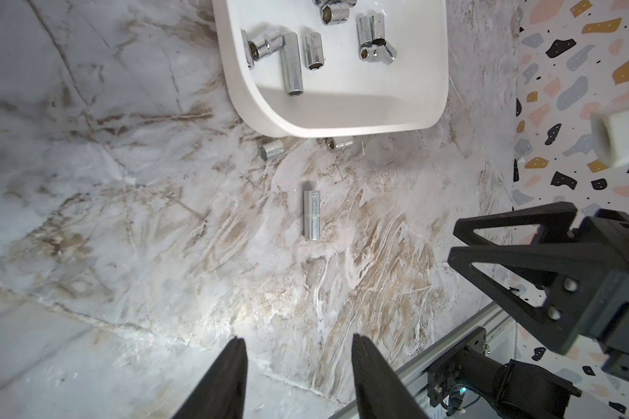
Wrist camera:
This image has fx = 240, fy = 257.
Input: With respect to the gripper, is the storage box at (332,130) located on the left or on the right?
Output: Right
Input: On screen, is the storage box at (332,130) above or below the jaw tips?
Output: Above
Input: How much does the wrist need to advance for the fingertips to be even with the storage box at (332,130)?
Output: 5.1 inches
